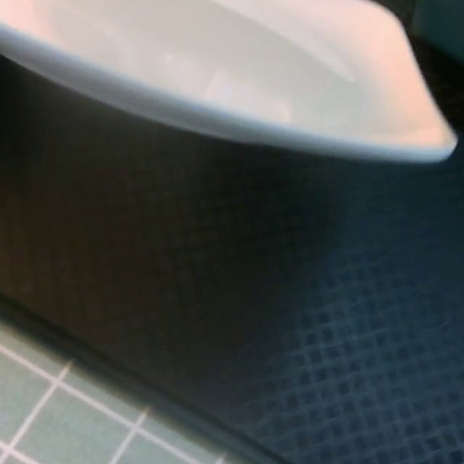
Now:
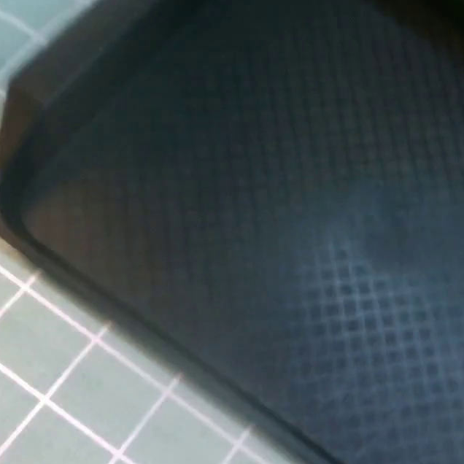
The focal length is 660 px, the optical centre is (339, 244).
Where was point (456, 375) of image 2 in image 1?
[351, 335]
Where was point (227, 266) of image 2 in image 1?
[113, 250]
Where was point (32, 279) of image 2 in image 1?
out of view
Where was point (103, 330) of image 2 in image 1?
out of view
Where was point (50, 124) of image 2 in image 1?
out of view
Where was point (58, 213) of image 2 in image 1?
out of view
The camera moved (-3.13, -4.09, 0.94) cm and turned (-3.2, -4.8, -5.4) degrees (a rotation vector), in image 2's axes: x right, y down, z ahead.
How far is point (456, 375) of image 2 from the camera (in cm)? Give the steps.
Match in image 1: (351, 335)
Lens distortion: small
Corrected for the turn = (351, 335) rotated by (3.2, 4.8, 5.4) degrees = (399, 301)
Shift in y = 301 − 375 = -74 px
Pixels from centre = 301 − 244 = 57 px
Depth = (focal length × move down − pixels from centre × move ahead) ÷ shift = (660 × (-4.09) − 57 × 0.94) ÷ (-74) = (-2699.4 − 53.58) ÷ (-74) = -2752.98 ÷ (-74) = 37.2 cm
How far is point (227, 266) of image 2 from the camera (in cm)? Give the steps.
Match in image 1: (113, 250)
Lens distortion: small
Corrected for the turn = (113, 250) rotated by (3.2, 4.8, 5.4) degrees = (175, 195)
Shift in y = 195 − 266 = -71 px
Pixels from centre = 195 − 244 = -49 px
Depth = (focal length × move down − pixels from centre × move ahead) ÷ shift = (660 × (-4.09) − (-49) × 0.94) ÷ (-71) = (-2699.4 − (-46.06)) ÷ (-71) = -2653.34 ÷ (-71) = 37.4 cm
